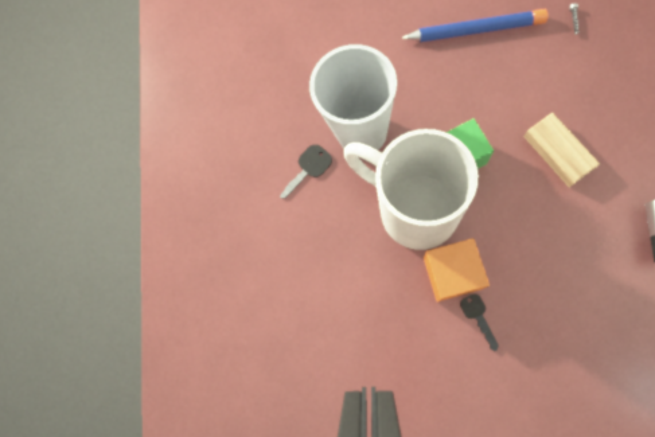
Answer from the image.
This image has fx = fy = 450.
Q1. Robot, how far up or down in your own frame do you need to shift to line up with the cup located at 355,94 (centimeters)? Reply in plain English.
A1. Estimate: 3.0cm up.

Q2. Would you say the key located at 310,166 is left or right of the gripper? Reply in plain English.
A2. Left for the key located at 310,166.

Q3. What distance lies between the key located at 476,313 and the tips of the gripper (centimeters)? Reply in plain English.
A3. Around 27.6cm, I'd say.

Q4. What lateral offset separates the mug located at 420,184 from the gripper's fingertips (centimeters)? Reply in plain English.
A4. My estimate is 4.9cm right.

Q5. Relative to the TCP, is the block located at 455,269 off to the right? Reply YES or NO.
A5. YES

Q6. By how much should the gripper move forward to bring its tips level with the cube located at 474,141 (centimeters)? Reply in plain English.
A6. About 28.6cm.

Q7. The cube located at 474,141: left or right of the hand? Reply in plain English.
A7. Confirmed: right.

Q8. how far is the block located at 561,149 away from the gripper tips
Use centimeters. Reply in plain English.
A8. 34.1cm.

